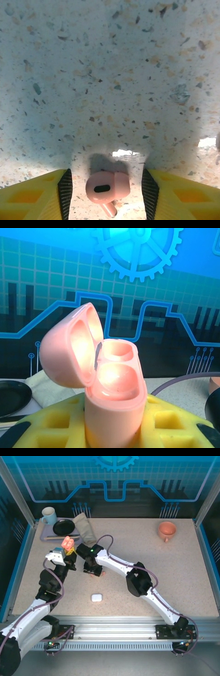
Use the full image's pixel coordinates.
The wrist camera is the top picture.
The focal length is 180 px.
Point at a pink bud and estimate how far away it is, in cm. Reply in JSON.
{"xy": [106, 187], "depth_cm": 8.5}
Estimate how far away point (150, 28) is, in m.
0.066
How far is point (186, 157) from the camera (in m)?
0.084
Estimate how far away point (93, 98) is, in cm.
8.1
